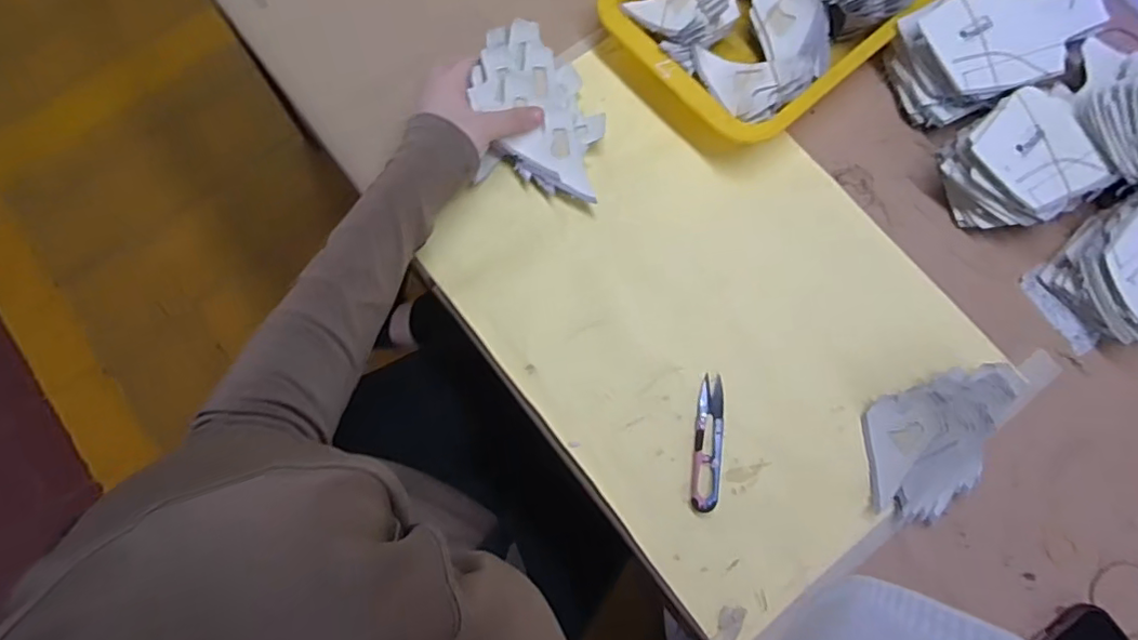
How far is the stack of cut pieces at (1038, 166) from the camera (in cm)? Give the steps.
Endpoints: (953, 218), (1084, 131)
Actual size ≈ 12.8 cm
Size in pixels = sqrt((1084 - 953)^2 + (218 - 131)^2) = 157 px
Focal length ≈ 620 px
Distance = focal length * actual size / size in pixels = 620 * 12.8 / 157 = 50.5 cm
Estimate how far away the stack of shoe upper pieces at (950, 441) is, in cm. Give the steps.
Endpoints: (864, 412), (1015, 411)
Actual size ≈ 10.9 cm
Size in pixels = sqrt((1015 - 864)^2 + (412 - 411)^2) = 151 px
Distance = focal length * actual size / size in pixels = 620 * 10.9 / 151 = 44.8 cm
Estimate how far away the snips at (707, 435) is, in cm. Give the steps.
Endpoints: (713, 375), (702, 513)
Actual size ≈ 10.3 cm
Size in pixels = sqrt((713 - 702)^2 + (513 - 375)^2) = 138 px
Distance = focal length * actual size / size in pixels = 620 * 10.3 / 138 = 46.3 cm
